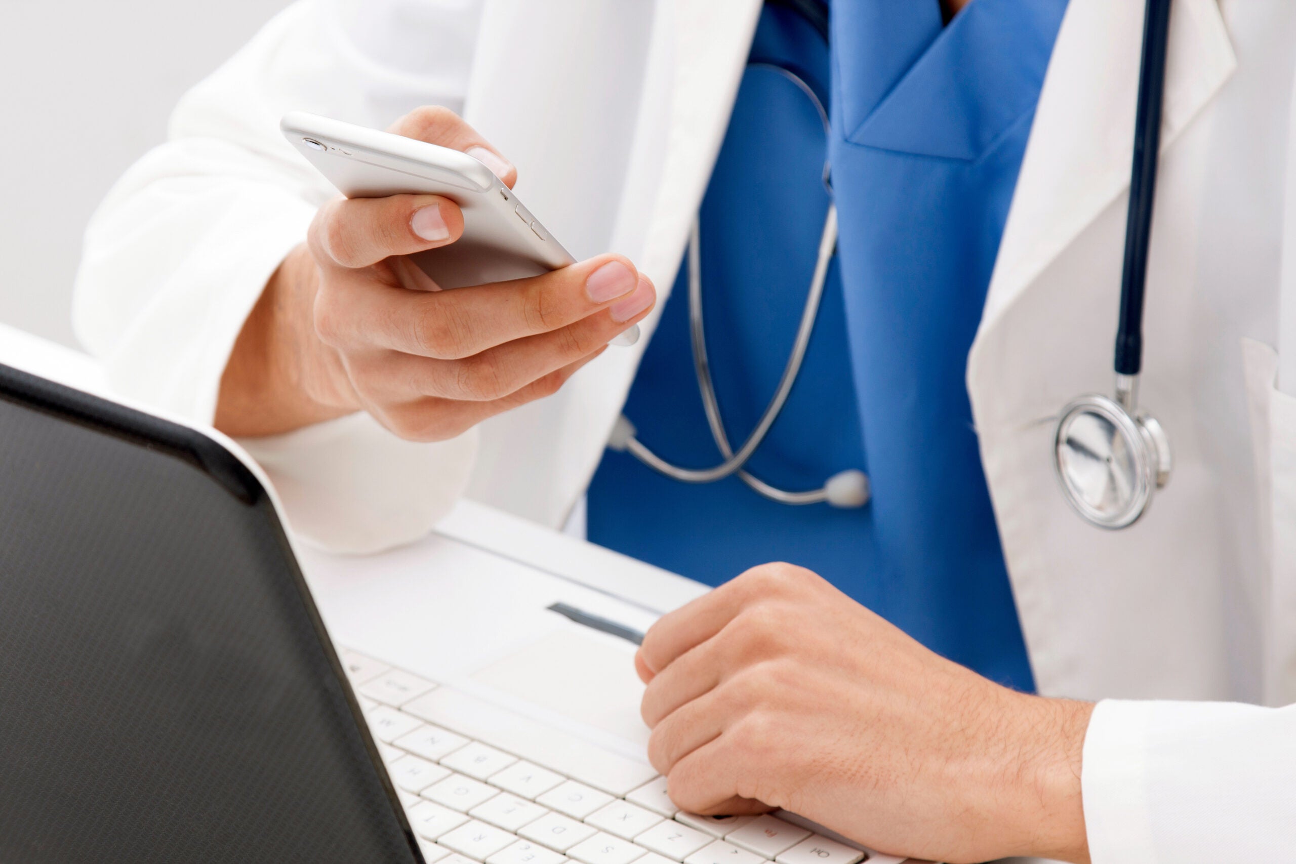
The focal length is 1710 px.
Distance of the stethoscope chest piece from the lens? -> About 66 centimeters
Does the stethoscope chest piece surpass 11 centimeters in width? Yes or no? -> No
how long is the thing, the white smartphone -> About 11 centimeters
